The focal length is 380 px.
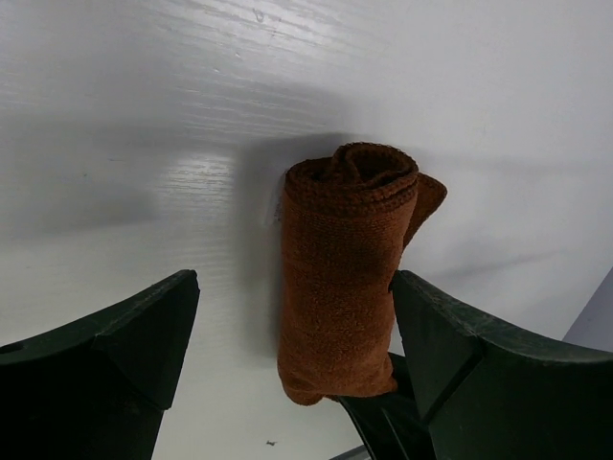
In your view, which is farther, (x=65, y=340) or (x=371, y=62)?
(x=371, y=62)

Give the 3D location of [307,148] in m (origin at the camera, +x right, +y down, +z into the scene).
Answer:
(-0.001, -0.044, 0.187)

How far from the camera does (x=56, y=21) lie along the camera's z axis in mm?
118

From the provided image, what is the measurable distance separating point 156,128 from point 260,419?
0.232 metres

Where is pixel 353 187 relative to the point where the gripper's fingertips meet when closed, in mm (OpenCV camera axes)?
(24, -36, 4)

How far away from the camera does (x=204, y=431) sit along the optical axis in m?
0.262

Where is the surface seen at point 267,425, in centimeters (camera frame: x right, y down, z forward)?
(-3.3, 15.1, 29.7)

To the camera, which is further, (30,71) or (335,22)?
(335,22)

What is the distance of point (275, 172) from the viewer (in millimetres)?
186

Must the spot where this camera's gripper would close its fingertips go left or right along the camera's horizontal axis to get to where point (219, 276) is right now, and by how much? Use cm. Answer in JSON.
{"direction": "left", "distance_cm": 4.2}

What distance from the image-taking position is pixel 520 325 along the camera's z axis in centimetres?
47.2

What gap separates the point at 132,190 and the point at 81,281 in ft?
0.159

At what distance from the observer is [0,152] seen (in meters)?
0.128

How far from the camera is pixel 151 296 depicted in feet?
0.363

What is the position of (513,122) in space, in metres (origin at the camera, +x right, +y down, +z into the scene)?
(0.142, -0.079, 0.258)

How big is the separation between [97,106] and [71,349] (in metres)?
0.098

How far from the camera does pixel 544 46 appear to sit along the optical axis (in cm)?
23.4

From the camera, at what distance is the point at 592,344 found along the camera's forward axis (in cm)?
60.3

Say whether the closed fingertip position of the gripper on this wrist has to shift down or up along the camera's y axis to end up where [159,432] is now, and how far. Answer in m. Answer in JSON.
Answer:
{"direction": "down", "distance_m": 0.043}

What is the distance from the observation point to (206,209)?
0.581ft

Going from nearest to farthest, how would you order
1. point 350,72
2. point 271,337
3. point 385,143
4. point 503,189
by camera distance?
point 350,72 < point 385,143 < point 271,337 < point 503,189

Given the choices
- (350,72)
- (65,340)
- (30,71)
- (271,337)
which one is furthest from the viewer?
(271,337)

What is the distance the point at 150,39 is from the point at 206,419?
0.233 metres

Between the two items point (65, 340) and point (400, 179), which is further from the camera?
point (400, 179)

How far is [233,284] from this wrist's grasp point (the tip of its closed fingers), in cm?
7.0

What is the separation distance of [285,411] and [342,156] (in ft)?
0.732
